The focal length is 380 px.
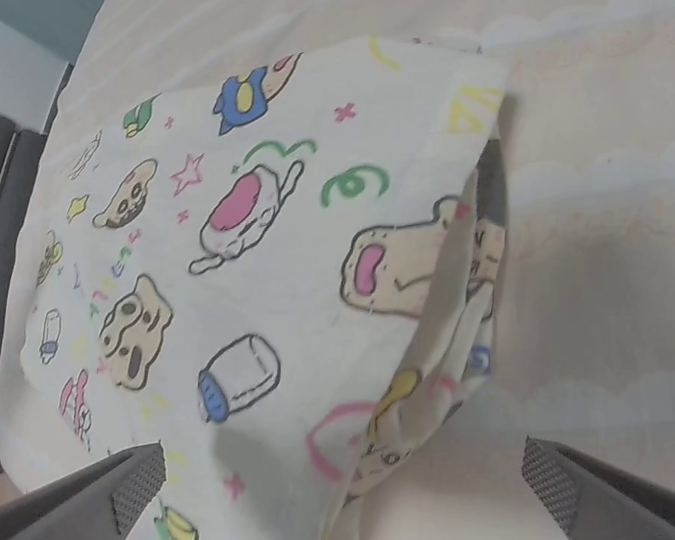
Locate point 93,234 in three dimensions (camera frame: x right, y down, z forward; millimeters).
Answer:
(-139, -20, 196)

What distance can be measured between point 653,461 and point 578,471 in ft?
0.17

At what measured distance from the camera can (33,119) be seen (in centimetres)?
150.3

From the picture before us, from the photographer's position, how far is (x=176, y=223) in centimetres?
15.6

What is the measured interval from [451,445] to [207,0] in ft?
1.21

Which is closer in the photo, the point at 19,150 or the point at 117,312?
the point at 117,312

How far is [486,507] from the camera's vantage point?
0.11 metres

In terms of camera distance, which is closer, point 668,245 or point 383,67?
point 668,245

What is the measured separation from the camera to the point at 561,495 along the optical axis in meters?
0.07

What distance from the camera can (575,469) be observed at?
0.222ft

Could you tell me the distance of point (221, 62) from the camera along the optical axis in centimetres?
24.1

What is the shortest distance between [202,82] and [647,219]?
0.27 metres

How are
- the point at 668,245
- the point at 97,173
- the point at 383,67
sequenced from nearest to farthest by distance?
the point at 668,245, the point at 383,67, the point at 97,173

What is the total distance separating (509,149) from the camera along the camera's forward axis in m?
0.13

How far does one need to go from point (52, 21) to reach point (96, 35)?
1669 mm

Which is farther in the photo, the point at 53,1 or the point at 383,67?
the point at 53,1

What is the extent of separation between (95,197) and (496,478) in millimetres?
252

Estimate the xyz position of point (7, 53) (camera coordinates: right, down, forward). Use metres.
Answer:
(-1.605, -1.043, 1.333)

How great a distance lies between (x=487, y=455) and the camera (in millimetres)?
112

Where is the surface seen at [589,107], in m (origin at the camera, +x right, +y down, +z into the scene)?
(0.093, -0.059, 0.120)

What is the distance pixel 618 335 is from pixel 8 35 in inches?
94.49

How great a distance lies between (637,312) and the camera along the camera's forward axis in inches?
3.94

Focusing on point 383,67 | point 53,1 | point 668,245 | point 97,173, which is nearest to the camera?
point 668,245
